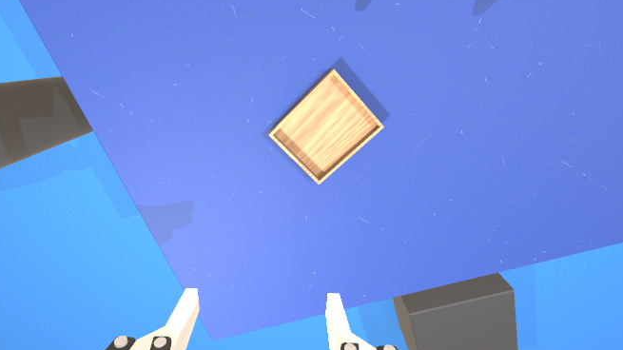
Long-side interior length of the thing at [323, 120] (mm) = 74
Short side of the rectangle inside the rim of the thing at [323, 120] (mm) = 62
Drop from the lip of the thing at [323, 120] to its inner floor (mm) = 10
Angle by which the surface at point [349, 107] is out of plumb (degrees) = 90
